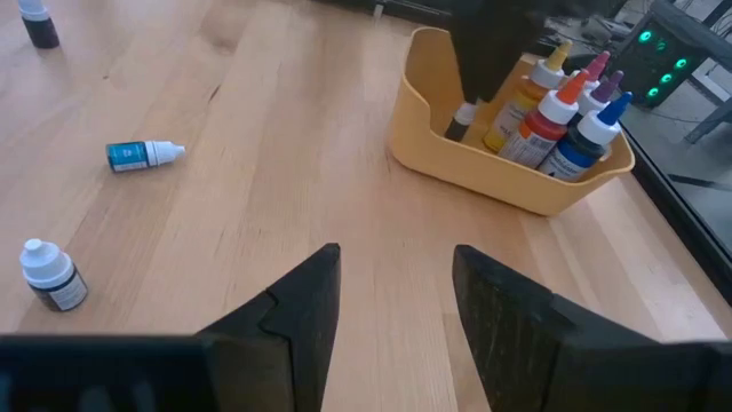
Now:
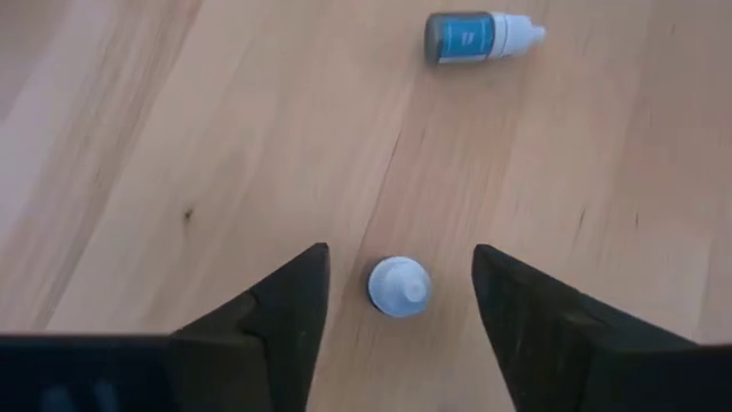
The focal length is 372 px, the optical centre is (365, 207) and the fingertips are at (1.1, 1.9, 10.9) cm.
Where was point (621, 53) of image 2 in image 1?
[243, 155]
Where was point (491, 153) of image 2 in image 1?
[157, 211]
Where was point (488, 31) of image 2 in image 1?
[141, 148]
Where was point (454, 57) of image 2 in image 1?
[123, 164]
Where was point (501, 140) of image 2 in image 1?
[164, 204]
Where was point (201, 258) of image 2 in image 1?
out of view
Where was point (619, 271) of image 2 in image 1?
[250, 260]
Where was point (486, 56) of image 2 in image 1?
[147, 162]
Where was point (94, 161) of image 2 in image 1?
out of view
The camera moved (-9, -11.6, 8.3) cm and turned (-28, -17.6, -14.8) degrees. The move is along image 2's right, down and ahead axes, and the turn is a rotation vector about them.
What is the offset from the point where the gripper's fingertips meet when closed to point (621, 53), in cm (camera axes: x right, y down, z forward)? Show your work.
In image 1: (243, 155)
Lens distortion: small
Without the rotation = (243, 155) rotated by (28, 17.6, 14.8) degrees = (396, -75)
Shift in x = 396 - 621 = -225 px
Pixels from centre = 396 - 365 = 31 px
Depth = (focal length * move right - pixels from centre * move ahead) / shift = (372 * (-9) - 31 * 8.3) / (-225) = (-3348 - 257.3) / (-225) = -3605.3 / (-225) = 16.0 cm
Right of the camera: about 11.2 cm
Down from the camera: about -6.7 cm
Offset = (right, down, depth) - fingertips = (11.2, -6.7, 16.0) - (1.1, 1.9, 10.9) = (10.1, -8.6, 5.1) cm
Is that point where the fingertips would close? no
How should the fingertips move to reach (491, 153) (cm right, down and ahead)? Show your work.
In image 1: (157, 211)
Lens distortion: small
Without the rotation = (157, 211) rotated by (28, 17.6, 14.8) degrees = (300, -17)
Shift in x = 300 - 491 = -191 px
Pixels from centre = 300 - 365 = -65 px
Depth = (focal length * move right - pixels from centre * move ahead) / shift = (372 * (-9) - (-65) * 8.3) / (-191) = (-3348 - (-539.5)) / (-191) = -2808.5 / (-191) = 14.7 cm
Right of the camera = (x - centre x) * depth / focal length = (491 - 365) * 14.7 / 372 = 5.0 cm
Down from the camera = (y - centre y) * depth / focal length = (153 - 207) * 14.7 / 372 = -2.1 cm
Offset = (right, down, depth) - fingertips = (5.0, -2.1, 14.7) - (1.1, 1.9, 10.9) = (3.9, -4.0, 3.8) cm
Is that point where the fingertips would close? no
